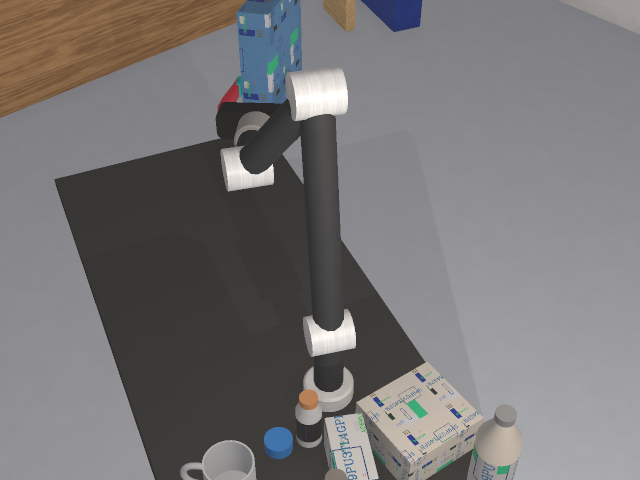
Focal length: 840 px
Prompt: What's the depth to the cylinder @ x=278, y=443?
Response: about 1.34 metres

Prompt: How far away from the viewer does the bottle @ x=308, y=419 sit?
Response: about 1.31 metres

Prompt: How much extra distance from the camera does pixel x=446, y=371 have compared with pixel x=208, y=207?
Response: about 0.50 metres

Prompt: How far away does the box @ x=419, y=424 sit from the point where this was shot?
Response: about 1.30 metres

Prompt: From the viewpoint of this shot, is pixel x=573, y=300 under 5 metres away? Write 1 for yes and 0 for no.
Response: 1

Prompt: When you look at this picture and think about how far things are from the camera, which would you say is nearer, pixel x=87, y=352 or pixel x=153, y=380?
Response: pixel x=153, y=380

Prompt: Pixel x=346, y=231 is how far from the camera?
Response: about 2.74 metres

